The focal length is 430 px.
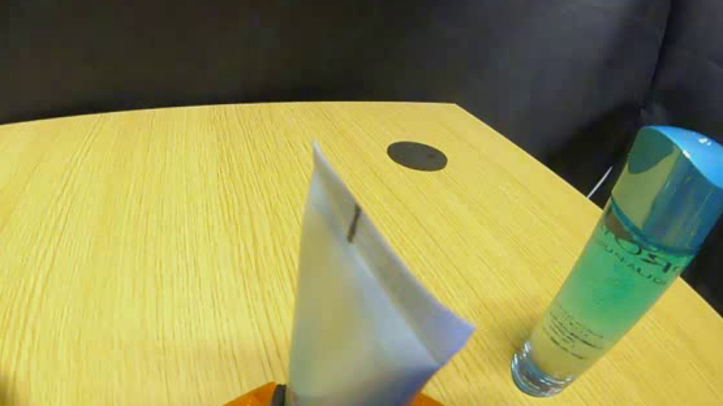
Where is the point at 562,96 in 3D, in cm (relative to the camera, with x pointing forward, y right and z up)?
(50.8, 27.9, 16.7)

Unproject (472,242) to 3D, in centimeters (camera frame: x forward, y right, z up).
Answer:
(26.0, 7.2, -2.9)

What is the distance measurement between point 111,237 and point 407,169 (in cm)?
22.2

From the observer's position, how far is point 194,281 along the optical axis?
19.5 centimetres

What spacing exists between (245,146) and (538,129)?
0.411 m

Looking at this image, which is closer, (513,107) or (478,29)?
(478,29)

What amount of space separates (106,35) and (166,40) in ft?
0.192

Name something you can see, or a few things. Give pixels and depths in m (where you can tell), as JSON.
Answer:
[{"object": "blue cap", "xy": [680, 188], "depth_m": 0.092}, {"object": "white-and-blue squeeze tube", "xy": [354, 335]}]

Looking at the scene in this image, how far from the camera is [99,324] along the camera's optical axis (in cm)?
15.9

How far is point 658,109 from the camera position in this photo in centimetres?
48.3

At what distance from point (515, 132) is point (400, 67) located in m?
0.205

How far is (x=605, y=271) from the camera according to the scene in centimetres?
12.3

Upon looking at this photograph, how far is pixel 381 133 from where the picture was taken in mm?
373

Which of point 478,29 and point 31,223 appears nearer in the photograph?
point 31,223

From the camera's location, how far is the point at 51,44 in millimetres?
271

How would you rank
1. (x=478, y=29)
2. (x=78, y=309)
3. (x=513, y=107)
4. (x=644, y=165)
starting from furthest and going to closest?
(x=513, y=107)
(x=478, y=29)
(x=78, y=309)
(x=644, y=165)

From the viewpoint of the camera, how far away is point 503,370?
0.177 meters

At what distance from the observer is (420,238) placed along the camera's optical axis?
0.836 feet
